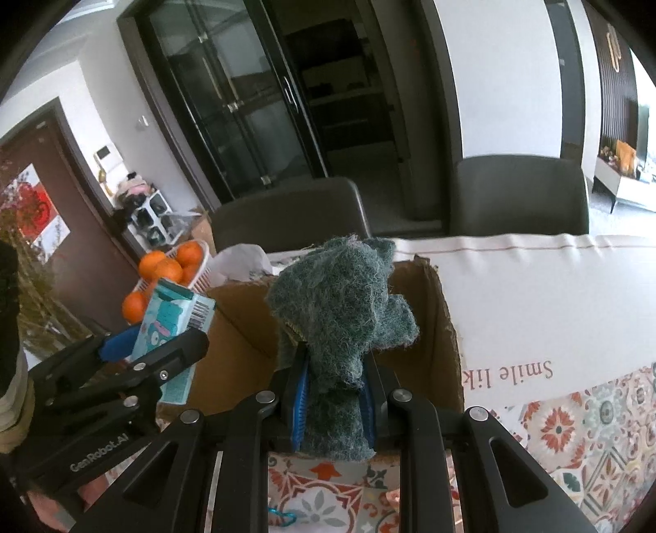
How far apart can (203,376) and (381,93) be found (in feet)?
9.859

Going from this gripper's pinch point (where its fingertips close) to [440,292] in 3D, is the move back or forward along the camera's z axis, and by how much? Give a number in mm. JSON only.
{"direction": "forward", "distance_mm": 42}

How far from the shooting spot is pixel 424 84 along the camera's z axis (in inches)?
36.27

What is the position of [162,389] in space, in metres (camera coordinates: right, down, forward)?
(-0.100, 0.063, 0.115)

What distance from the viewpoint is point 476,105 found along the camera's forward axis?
771 millimetres

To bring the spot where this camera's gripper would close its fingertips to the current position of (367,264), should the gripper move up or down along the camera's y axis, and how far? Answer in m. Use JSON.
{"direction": "up", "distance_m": 0.044}

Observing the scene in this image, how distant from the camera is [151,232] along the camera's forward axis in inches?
57.09

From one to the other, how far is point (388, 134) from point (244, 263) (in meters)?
2.850

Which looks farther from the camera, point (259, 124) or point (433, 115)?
point (259, 124)

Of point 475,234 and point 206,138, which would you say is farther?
point 206,138

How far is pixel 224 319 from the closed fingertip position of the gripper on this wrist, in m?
0.196

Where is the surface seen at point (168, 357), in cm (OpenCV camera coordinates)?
(-8.4, 3.8, 10.6)

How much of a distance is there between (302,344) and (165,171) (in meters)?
1.786

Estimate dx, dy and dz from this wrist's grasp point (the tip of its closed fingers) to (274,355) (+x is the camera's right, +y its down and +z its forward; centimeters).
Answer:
(-8.3, 6.8, 21.4)

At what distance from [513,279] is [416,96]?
1175mm

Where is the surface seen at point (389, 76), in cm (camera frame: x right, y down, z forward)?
(29.7, -105.7, 95.3)

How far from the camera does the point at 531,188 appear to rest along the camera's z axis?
365 millimetres

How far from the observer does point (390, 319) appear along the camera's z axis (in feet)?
0.354

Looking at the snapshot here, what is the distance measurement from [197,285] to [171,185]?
4.696 feet

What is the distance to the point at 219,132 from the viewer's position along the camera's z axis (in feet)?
3.911

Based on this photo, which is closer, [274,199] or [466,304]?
[466,304]

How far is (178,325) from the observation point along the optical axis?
4.77 inches

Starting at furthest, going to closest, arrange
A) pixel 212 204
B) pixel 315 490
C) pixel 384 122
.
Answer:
pixel 384 122
pixel 212 204
pixel 315 490

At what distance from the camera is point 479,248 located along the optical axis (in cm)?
37.6

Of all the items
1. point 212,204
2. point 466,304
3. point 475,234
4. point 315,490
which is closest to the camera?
point 315,490

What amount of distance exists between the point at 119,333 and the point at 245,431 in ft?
0.458

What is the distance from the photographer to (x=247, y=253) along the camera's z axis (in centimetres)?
36.2
